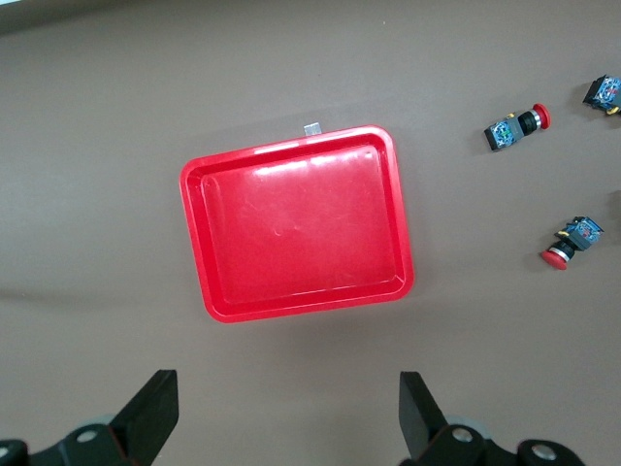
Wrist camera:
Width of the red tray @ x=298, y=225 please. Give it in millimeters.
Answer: About 329 millimeters
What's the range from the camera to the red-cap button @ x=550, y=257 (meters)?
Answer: About 0.55 meters
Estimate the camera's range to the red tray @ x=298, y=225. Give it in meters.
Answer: About 0.60 meters
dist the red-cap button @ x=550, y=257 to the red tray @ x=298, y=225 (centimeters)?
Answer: About 38 centimeters
